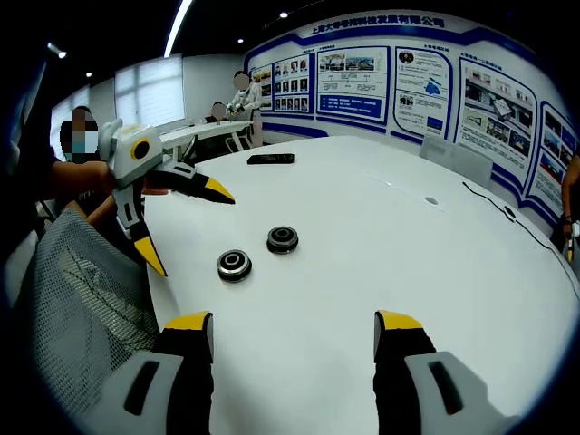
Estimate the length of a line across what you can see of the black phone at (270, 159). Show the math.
Physical size ≈ 14.9 cm
Opposite edges: (248, 159), (294, 159)
Size in the image = 294 − 248 = 46 px
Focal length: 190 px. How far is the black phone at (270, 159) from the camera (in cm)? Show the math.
Depth = focal length × physical size / size in the image = 190 × 14.9 / 46 = 61.5 cm
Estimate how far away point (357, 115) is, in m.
2.023
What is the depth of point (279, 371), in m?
0.135
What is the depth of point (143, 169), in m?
0.179
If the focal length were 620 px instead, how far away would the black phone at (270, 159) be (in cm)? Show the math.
Depth = focal length × physical size / size in the image = 620 × 14.9 / 46 = 200.8 cm
